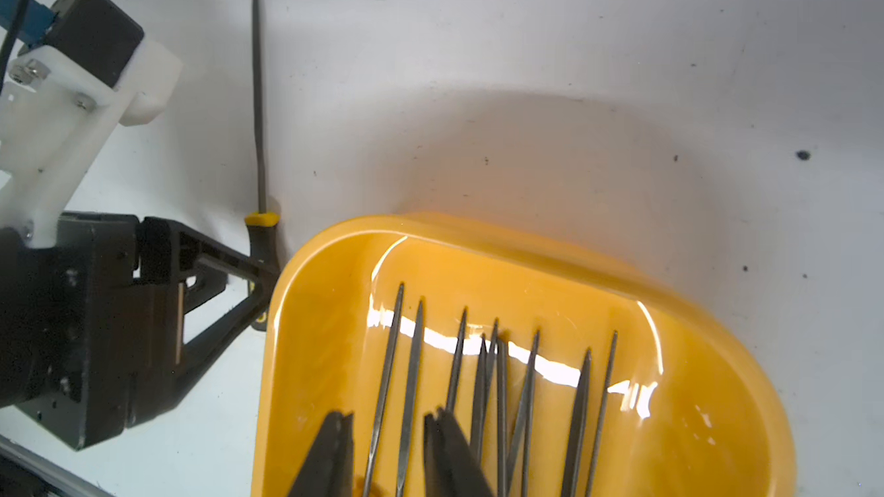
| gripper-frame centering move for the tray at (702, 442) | right 11.1 centimetres / down 5.5 centimetres |
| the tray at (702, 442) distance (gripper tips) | 13.0 centimetres |
